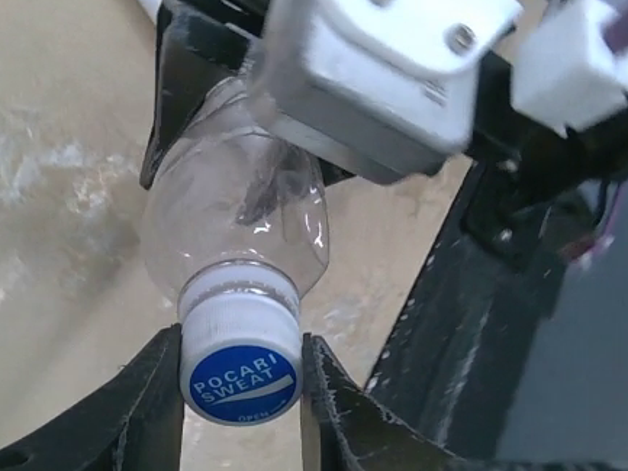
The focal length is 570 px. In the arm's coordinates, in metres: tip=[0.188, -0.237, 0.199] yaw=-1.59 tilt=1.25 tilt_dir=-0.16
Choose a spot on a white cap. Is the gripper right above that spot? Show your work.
White cap: pixel (240, 307)
Where the gripper would land: (241, 339)
Error right in the picture ≈ -0.008 m
Error up in the picture ≈ 0.002 m
Picture right, in the arm's axes = (cos(yaw), sin(yaw)) = (cos(-1.59), sin(-1.59)) = (-0.019, -1.000)
Picture up, in the arm's axes = (-sin(yaw), cos(yaw)) = (1.000, -0.019)
Move = error right * picture right + error up * picture up = -0.008 * (-0.019, -1.000) + 0.002 * (1.000, -0.019) = (0.002, 0.008) m
Goal = tip + move = (0.188, -0.237) + (0.002, 0.008) = (0.190, -0.229) m
Length of the move = sqrt(0.002^2 + 0.008^2) = 0.008 m
Lined up (within 0.02 m)? 0.008 < 0.02, so yes
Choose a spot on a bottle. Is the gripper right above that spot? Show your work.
Bottle: pixel (237, 221)
Where the gripper would land: (241, 339)
Error right in the picture ≈ -0.004 m
Error up in the picture ≈ 0.031 m
Picture right, in the arm's axes = (cos(yaw), sin(yaw)) = (cos(-1.59), sin(-1.59)) = (-0.019, -1.000)
Picture up, in the arm's axes = (-sin(yaw), cos(yaw)) = (1.000, -0.019)
Move = error right * picture right + error up * picture up = -0.004 * (-0.019, -1.000) + 0.031 * (1.000, -0.019) = (0.031, 0.003) m
Goal = tip + move = (0.188, -0.237) + (0.031, 0.003) = (0.219, -0.234) m
Length of the move = sqrt(0.031^2 + 0.003^2) = 0.031 m
Lined up (within 0.02 m)? 0.031 >= 0.02, so no
